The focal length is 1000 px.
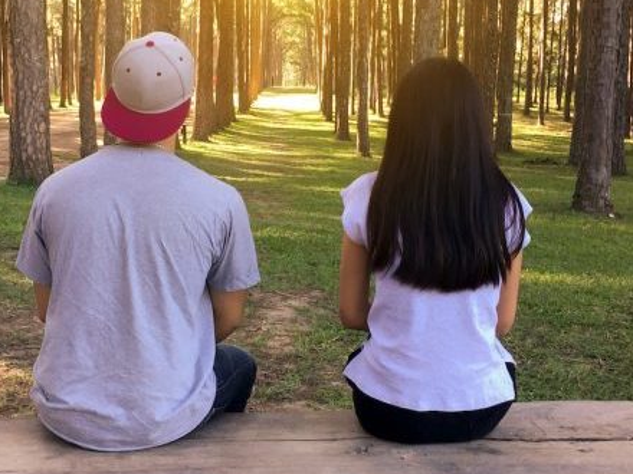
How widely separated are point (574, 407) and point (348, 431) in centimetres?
86

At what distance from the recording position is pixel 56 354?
3052 millimetres

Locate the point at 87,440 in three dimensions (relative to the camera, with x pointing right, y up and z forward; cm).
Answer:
(-71, -63, 305)

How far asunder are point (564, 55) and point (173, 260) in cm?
4647

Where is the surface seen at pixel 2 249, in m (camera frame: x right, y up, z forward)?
(-3.57, -0.14, 11.23)

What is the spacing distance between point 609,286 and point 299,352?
12.5ft

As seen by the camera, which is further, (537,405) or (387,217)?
(537,405)

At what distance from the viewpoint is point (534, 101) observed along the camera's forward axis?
215ft

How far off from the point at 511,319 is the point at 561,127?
4172 cm

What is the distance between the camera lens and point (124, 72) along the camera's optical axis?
294cm

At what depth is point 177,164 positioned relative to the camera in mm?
2994

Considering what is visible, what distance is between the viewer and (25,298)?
8.85 meters

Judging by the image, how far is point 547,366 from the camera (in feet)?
22.6

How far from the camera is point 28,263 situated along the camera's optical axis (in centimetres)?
313

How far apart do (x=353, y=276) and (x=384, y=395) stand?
408mm

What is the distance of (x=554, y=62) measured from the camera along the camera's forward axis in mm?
60588

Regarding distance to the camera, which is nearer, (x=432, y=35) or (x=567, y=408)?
(x=567, y=408)

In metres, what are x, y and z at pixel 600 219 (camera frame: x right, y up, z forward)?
(4.21, 0.27, 15.04)

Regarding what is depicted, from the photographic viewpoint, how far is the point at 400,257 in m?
3.12

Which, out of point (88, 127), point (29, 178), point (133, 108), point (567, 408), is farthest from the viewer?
point (88, 127)

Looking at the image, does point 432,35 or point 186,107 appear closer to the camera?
point 186,107

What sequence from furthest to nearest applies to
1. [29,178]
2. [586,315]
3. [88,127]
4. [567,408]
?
[88,127] > [29,178] > [586,315] > [567,408]

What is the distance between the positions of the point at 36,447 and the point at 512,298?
5.37ft
